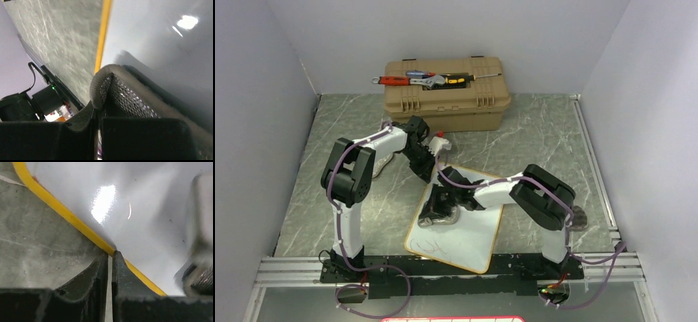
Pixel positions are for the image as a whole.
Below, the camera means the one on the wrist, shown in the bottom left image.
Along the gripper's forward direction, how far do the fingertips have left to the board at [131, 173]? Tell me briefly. Around 2.9 cm forward.
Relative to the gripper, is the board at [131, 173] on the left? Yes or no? No
